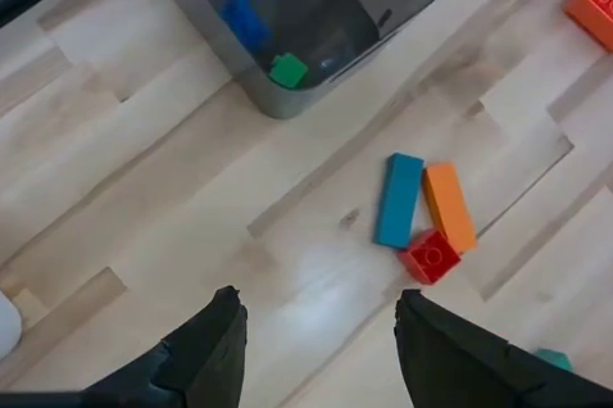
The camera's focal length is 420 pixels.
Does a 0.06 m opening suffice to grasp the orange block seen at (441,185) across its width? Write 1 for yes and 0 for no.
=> 1
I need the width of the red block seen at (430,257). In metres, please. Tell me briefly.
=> Around 0.038 m, I'd say.
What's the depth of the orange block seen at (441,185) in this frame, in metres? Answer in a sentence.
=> It's 0.329 m away.
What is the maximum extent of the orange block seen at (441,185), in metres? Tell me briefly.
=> 0.072 m, roughly.
